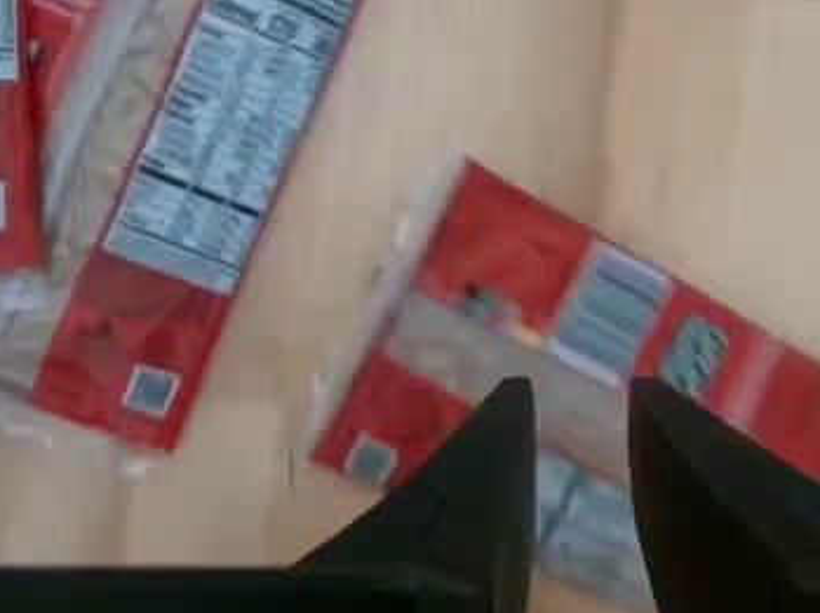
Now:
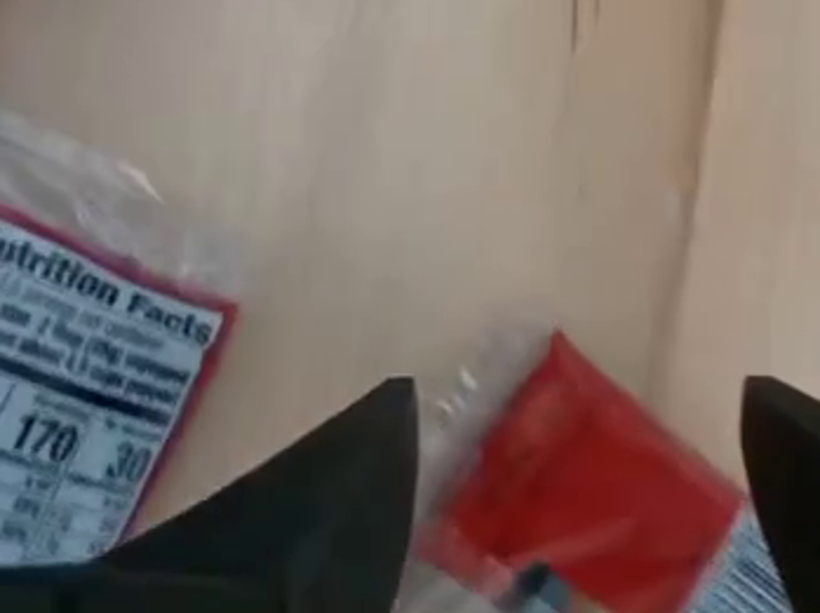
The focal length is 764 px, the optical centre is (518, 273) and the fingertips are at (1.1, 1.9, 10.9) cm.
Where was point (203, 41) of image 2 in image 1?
out of view
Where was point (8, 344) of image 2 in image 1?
out of view
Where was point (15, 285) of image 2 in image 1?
out of view
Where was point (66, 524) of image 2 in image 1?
[295, 74]
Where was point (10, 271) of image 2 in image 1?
out of view
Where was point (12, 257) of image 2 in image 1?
out of view
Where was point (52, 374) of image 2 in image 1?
out of view
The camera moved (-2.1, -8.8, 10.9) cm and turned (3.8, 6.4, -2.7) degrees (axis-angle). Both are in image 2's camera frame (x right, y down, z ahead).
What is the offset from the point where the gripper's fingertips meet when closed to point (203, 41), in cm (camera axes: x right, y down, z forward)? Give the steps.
In image 1: out of view, so can't triangulate
Depth by eye ~ 13.2 cm
Right of the camera = (x - centre x) * depth / focal length = (203 - 518) * 13.2 / 764 = -5.4 cm
Down from the camera = (y - centre y) * depth / focal length = (41 - 273) * 13.2 / 764 = -4.0 cm
Offset = (right, down, depth) - fingertips = (-5.4, -4.0, 13.2) - (1.1, 1.9, 10.9) = (-6.5, -5.9, 2.3) cm
Between the fingers? no
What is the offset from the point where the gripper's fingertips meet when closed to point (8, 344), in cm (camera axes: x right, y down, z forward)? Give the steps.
In image 1: out of view, so can't triangulate
Depth by eye ~ 11.3 cm
Right of the camera = (x - centre x) * depth / focal length = (8 - 518) * 11.3 / 764 = -7.5 cm
Down from the camera = (y - centre y) * depth / focal length = (344 - 273) * 11.3 / 764 = 1.1 cm
Offset = (right, down, depth) - fingertips = (-7.5, 1.1, 11.3) - (1.1, 1.9, 10.9) = (-8.6, -0.8, 0.4) cm
Between the fingers? no
